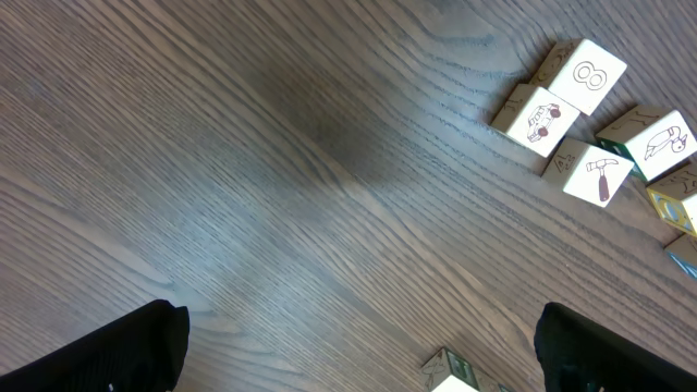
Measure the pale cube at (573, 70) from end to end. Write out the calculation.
Physical span ≈ 3.9 cm
Edges: (549, 54), (607, 93)
Span in pixels = sqrt((607 - 549)^2 + (93 - 54)^2) = 70 px
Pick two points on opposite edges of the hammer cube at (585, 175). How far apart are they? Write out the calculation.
Physical span ≈ 3.0 cm
Edges: (577, 196), (597, 147)
Span in pixels = sqrt((597 - 577)^2 + (196 - 147)^2) = 53 px
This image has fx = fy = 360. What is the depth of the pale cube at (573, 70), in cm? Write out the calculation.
Distance = focal length * physical span / span in pixels = 360 * 3.9 / 70 = 20.1 cm
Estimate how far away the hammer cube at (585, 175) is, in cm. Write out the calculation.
Distance = focal length * physical span / span in pixels = 360 * 3.0 / 53 = 20.4 cm
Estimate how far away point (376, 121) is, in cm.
23.2
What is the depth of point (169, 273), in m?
0.28
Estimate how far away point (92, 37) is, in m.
0.22
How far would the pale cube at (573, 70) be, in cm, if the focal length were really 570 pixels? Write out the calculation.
Distance = focal length * physical span / span in pixels = 570 * 3.9 / 70 = 31.8 cm
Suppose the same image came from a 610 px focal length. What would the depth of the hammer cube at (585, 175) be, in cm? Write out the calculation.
Distance = focal length * physical span / span in pixels = 610 * 3.0 / 53 = 34.5 cm
